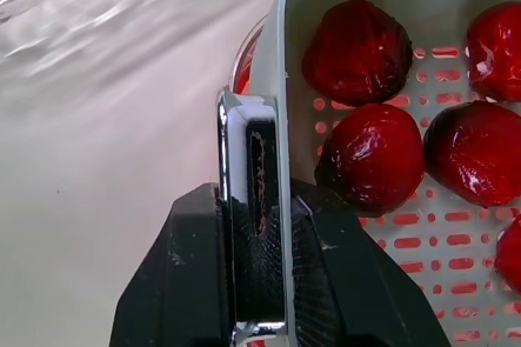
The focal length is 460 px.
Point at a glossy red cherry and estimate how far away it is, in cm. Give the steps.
Position in the image: (359, 55)
Edge pixels: (315, 33), (406, 78)
Size in the image = sqrt((406 - 315)**2 + (78 - 33)**2) = 102 px
Actual size ~ 2.9 cm
Depth = focal length * actual size / size in the image = 460 * 2.9 / 102 = 13.1 cm
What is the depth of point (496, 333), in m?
0.147
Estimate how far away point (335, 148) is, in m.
0.128
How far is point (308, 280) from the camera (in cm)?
6.9
